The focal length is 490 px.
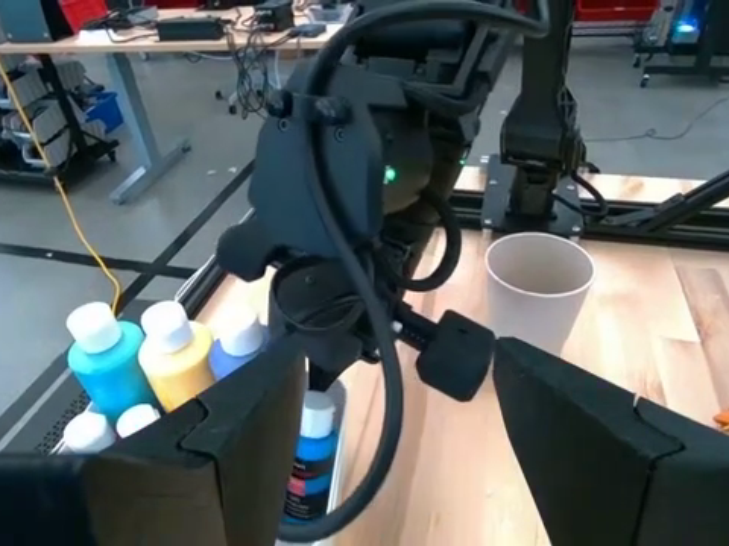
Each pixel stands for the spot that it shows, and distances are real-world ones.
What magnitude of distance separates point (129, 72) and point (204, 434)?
2.868 meters

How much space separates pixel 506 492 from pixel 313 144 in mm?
311

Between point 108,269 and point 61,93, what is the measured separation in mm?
1140

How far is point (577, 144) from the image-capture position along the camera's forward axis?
0.582m

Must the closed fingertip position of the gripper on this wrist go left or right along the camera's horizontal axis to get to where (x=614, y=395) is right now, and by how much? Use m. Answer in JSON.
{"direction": "right", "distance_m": 0.030}

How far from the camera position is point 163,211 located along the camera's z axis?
241.7cm

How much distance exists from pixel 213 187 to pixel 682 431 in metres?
2.709

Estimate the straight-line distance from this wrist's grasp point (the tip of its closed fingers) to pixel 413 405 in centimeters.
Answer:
34.8

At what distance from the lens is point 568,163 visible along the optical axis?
583 millimetres

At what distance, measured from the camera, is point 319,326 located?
0.766 feet

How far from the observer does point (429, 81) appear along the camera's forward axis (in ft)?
0.711

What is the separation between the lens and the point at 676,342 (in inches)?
18.99

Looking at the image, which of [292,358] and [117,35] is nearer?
[292,358]

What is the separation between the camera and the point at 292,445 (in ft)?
0.309

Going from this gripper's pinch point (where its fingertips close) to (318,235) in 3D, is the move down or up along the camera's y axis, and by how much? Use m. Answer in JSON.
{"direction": "up", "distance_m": 0.035}

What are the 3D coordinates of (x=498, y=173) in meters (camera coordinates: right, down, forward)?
(0.193, -0.143, 0.708)

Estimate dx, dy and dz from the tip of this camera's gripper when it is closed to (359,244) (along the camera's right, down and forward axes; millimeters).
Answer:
(-11, -31, 90)

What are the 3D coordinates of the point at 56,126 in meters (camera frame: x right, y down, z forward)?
(-1.593, -0.760, 2.509)

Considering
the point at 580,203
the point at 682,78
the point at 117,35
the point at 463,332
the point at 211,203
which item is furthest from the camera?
the point at 682,78

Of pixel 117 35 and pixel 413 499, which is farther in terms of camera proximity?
pixel 117 35

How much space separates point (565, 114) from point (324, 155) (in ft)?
1.448

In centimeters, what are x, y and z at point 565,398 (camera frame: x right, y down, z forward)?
(3.1, 1.9, 7.6)

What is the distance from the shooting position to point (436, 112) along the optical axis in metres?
0.221

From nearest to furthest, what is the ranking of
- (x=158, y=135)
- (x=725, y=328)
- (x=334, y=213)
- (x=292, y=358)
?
(x=292, y=358), (x=334, y=213), (x=725, y=328), (x=158, y=135)

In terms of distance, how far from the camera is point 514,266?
436 millimetres

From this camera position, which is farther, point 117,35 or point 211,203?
point 211,203

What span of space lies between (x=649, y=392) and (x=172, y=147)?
3.020m
